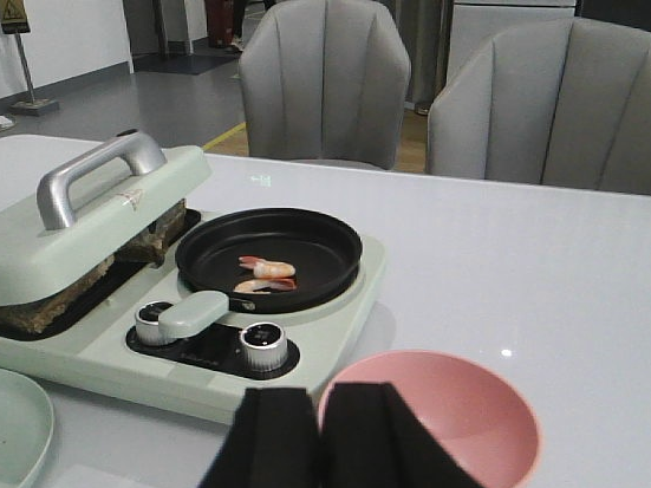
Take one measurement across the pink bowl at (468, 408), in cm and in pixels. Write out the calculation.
Real span ≈ 12.8 cm
Edges: (343, 369), (539, 453)
Span in pixels = √((539 − 343)² + (453 − 369)²) = 213 px
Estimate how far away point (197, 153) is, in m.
0.568
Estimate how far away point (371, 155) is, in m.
1.757
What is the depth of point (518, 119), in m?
1.228
